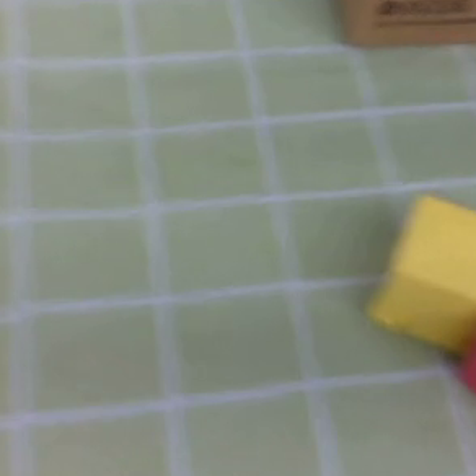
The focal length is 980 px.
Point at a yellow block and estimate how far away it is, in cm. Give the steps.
Location: (439, 297)
Edges: (421, 338), (472, 211)
Span in pixels = sqrt((472 - 421)^2 + (338 - 211)^2) = 137 px
True span: about 5.0 cm
Depth = focal length * true span / span in pixels = 980 * 5.0 / 137 = 35.8 cm
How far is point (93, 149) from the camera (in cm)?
40.6
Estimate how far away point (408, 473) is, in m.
0.34
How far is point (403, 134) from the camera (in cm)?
42.9
